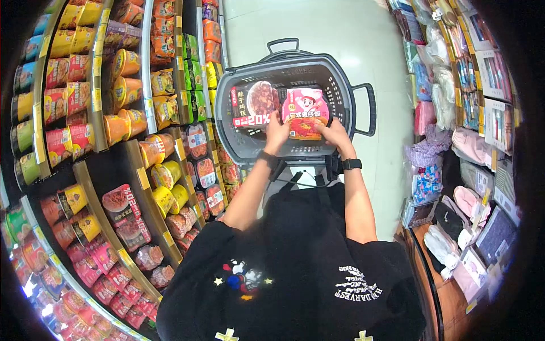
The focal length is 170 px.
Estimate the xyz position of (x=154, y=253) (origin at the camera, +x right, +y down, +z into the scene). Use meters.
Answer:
(-0.578, 0.470, 0.735)

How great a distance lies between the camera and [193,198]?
0.94 metres

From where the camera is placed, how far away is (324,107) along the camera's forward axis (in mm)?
513

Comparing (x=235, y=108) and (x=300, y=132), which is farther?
(x=235, y=108)

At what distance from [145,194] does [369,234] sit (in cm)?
81.5

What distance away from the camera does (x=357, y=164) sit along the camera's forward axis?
0.40m

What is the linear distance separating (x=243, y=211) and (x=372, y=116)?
1.595 ft

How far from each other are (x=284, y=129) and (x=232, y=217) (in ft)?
0.92

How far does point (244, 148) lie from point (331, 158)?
1.314 ft

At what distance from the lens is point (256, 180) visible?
0.43m

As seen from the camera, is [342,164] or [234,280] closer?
[234,280]

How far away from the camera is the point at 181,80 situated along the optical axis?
0.81m

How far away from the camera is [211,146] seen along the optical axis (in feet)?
3.67

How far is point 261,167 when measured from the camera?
441 millimetres

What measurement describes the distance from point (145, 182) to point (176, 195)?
8.67 inches

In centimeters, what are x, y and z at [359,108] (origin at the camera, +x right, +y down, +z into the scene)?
(31.3, -18.4, 46.8)

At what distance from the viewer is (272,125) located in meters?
0.51

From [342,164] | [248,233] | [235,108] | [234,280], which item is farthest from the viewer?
[235,108]

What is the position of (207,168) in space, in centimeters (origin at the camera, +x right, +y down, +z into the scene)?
(-35.2, 0.8, 111.4)

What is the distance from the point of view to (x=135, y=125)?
1.829ft

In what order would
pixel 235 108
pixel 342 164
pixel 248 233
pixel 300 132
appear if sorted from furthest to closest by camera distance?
pixel 235 108, pixel 300 132, pixel 342 164, pixel 248 233

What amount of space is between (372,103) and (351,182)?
0.29m

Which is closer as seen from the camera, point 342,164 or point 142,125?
point 342,164
